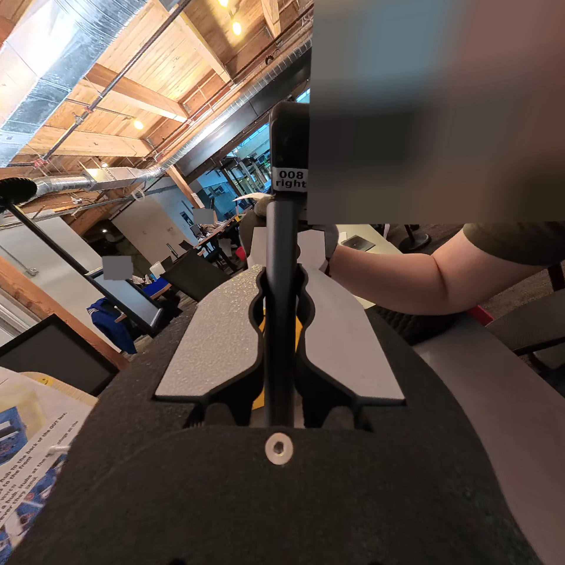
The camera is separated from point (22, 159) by 3.22 metres.
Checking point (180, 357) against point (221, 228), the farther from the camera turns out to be point (221, 228).
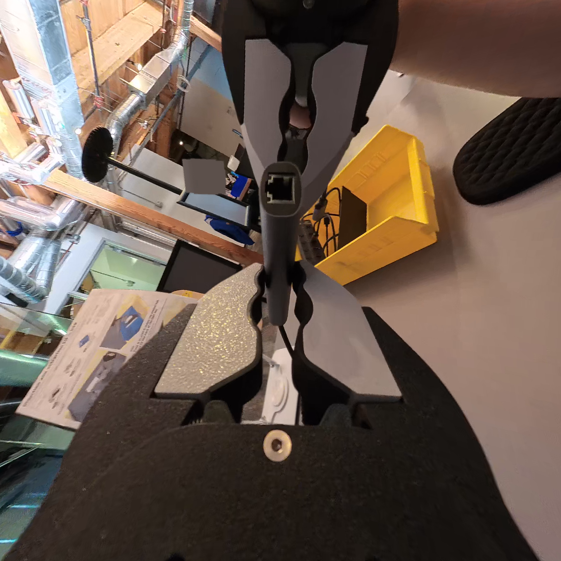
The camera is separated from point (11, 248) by 3.18 metres.
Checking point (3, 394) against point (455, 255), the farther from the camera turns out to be point (3, 394).
